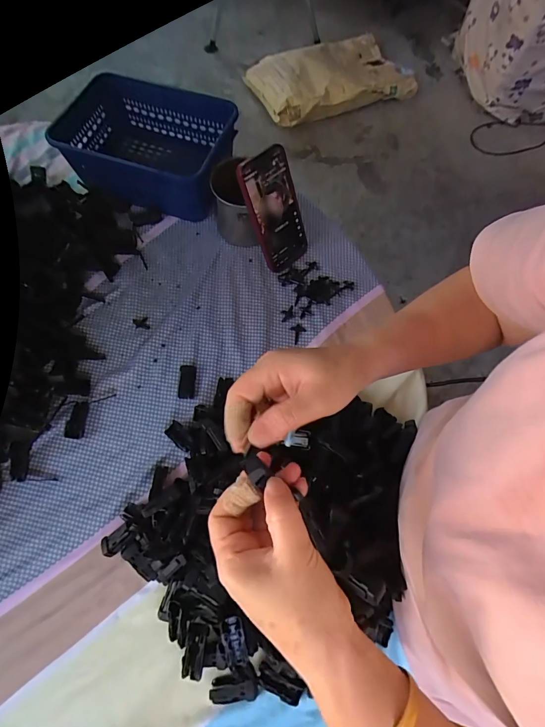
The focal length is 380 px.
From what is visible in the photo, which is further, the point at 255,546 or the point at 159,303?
the point at 159,303

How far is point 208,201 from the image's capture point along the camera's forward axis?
569 mm

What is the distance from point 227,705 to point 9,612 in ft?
0.832

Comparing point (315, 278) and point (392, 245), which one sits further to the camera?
point (392, 245)

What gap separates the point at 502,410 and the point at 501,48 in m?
2.526

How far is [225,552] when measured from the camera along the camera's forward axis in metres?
0.231

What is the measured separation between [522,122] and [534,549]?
8.760 feet

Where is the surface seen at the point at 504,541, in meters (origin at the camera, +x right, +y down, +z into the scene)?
(0.124, 0.095, 0.201)

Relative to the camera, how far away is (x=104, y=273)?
0.569 meters

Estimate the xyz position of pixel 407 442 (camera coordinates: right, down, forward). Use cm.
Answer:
(16.6, 9.7, 46.3)

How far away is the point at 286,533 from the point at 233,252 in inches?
18.53

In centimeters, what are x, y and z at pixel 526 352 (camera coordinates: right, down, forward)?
(14.8, -0.6, 21.9)

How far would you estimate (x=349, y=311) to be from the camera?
561mm

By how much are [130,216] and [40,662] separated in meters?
0.591

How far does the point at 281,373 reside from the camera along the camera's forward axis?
0.262 metres

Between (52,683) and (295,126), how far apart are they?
7.027ft

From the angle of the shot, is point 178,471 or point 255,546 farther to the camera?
point 178,471

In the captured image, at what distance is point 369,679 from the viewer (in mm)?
206

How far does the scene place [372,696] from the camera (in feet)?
0.665

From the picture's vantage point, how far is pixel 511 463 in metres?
0.201

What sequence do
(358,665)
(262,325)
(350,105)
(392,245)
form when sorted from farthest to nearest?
(350,105) → (392,245) → (262,325) → (358,665)

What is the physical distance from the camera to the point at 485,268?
0.280 meters

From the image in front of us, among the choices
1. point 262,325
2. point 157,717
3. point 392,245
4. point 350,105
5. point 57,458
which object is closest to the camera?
point 157,717
